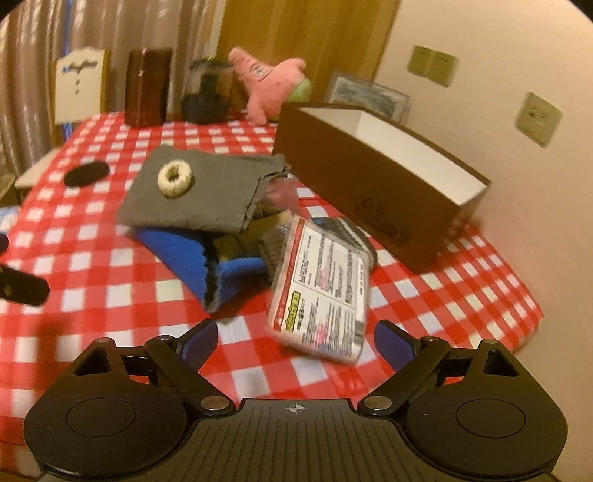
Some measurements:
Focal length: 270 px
nearer the camera? the surface at [141, 298] or the surface at [520, 181]
Answer:
surface at [141, 298]
the depth at the surface at [339, 356] in mm?
Answer:
230
camera to the surface at [327, 188] distance pls
Report lengths in mm.
Answer:
429
Which one's further back, the surface at [164, 165] or the surface at [383, 118]?
Answer:
surface at [383, 118]
